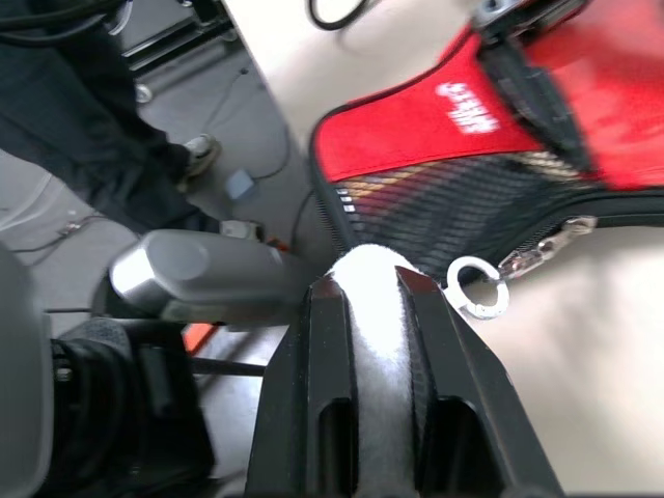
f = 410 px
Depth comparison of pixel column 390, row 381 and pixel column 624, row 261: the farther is pixel column 624, row 261.
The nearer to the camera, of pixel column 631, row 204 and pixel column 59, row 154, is pixel column 631, row 204.
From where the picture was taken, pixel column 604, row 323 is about 17.1cm away.
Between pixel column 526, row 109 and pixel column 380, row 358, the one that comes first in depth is pixel column 380, row 358.
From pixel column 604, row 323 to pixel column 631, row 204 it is 5.2cm.
